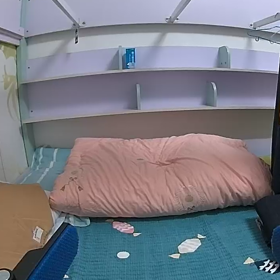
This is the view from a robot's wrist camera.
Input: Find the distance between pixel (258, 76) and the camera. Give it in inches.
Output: Pixel (258, 76) sits about 55.3 in away.
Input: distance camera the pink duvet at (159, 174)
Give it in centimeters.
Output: Estimated at 98.1 cm.
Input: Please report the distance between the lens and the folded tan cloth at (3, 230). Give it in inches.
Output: Around 26.5 in.
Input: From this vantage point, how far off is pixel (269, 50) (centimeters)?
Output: 139.5 cm from the camera.
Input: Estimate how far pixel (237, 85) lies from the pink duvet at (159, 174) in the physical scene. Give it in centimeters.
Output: approx 84.6 cm
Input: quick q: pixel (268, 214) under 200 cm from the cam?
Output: yes
